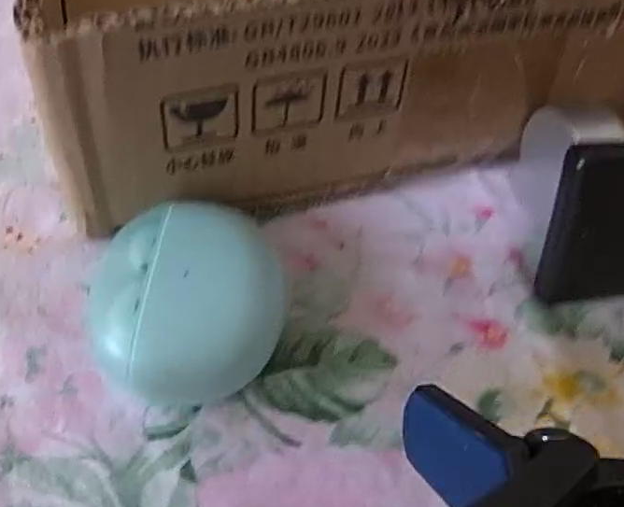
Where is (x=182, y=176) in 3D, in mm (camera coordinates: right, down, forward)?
(-36, -21, 191)

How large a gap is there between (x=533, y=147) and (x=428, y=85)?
0.048 metres

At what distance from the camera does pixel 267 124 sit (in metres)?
0.186

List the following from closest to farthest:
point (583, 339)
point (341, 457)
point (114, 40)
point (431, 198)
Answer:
point (114, 40), point (341, 457), point (583, 339), point (431, 198)

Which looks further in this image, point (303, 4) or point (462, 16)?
point (462, 16)

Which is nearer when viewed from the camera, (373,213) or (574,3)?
(574,3)

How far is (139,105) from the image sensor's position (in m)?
0.164

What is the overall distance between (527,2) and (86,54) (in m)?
0.119

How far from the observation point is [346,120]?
19.5cm

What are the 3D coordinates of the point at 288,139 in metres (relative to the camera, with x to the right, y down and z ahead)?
(-0.006, -0.032, 0.193)

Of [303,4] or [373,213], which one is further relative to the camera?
[373,213]

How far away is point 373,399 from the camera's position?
0.184 meters

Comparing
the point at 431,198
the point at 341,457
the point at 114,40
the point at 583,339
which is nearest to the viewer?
the point at 114,40

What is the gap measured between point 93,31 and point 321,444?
11.5 centimetres

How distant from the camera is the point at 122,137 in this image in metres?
0.170

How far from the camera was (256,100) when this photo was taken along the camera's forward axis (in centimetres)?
17.6

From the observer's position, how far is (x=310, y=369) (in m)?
0.187

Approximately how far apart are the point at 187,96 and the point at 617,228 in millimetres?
127

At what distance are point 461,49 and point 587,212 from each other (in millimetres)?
57

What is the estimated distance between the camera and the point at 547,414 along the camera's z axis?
18.5 cm

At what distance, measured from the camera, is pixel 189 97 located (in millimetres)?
168

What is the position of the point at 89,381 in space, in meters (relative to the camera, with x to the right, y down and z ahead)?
(-0.058, 0.035, 0.177)

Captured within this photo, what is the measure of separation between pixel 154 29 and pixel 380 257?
98 millimetres
